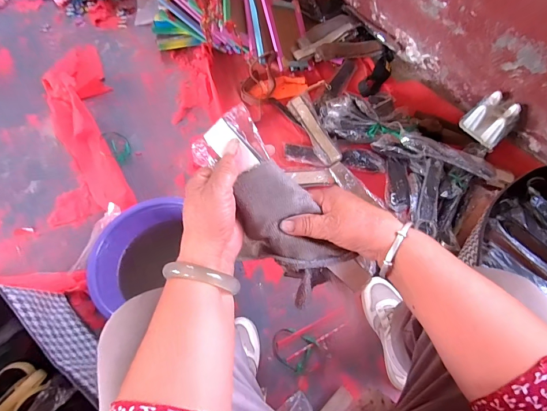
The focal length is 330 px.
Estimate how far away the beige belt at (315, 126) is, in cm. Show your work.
Edges: (294, 97), (334, 163)
True span ~ 23.0 cm
Span in the image = sqrt((334 - 294)**2 + (163 - 97)**2) = 77 px
Distance = focal length * true span / span in the image = 330 * 23.0 / 77 = 98.6 cm
